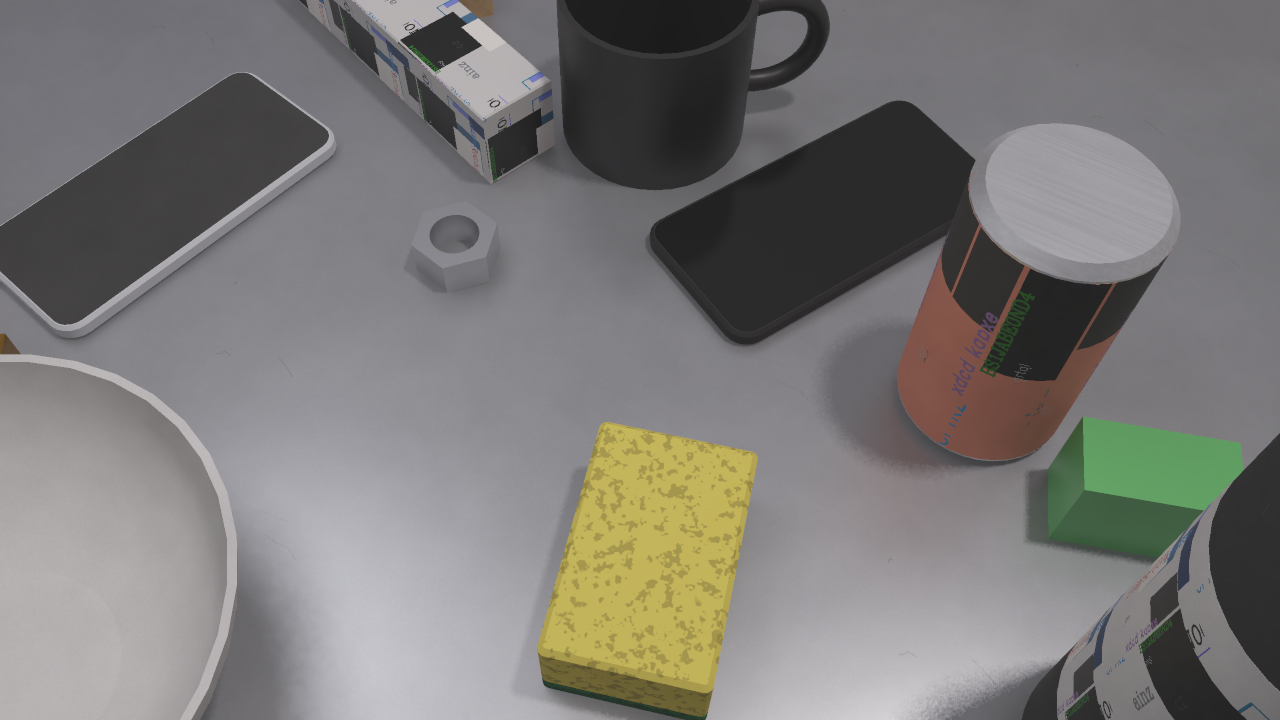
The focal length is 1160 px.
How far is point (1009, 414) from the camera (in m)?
0.42
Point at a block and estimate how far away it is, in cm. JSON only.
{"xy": [1134, 485], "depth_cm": 40.1}
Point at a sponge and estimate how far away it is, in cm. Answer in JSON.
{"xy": [648, 572], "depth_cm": 38.5}
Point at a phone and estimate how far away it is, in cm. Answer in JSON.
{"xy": [157, 202], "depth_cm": 50.4}
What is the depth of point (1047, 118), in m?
0.55
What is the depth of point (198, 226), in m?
0.50
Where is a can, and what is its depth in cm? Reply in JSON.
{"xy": [1033, 286], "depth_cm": 36.0}
